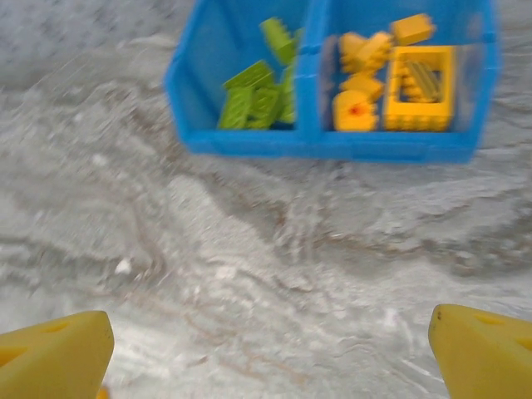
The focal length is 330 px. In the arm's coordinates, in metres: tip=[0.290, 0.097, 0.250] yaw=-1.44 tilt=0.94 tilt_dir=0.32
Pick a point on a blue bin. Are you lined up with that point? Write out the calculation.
Blue bin: at (222, 41)
Where the gripper would land if it went straight down: (337, 352)
Gap right in the picture ~ -0.103 m
Gap up in the picture ~ 0.374 m
Picture right, in the arm's axes = (cos(yaw), sin(yaw)) = (cos(-1.44), sin(-1.44)) = (0.130, -0.991)
Picture up, in the arm's axes = (-sin(yaw), cos(yaw)) = (0.991, 0.130)
Move = gap right * picture right + gap up * picture up = -0.103 * (0.130, -0.991) + 0.374 * (0.991, 0.130) = (0.357, 0.151) m
Target = tip + move = (0.290, 0.097) + (0.357, 0.151) = (0.647, 0.248) m
Distance to move = sqrt(0.357**2 + 0.151**2) = 0.388 m
Lined up (within 0.02 m)? 0.388 >= 0.02, so no
